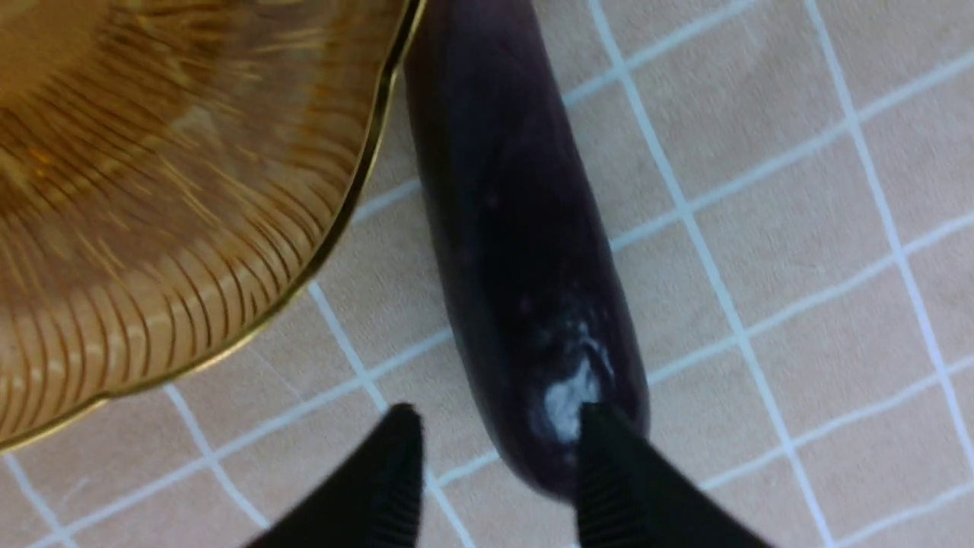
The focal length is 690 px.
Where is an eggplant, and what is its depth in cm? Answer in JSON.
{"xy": [533, 288], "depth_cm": 14.9}
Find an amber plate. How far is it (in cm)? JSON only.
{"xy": [194, 107], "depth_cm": 16.1}
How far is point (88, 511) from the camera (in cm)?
19.0
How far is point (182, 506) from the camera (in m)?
0.191
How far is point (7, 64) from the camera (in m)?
0.158
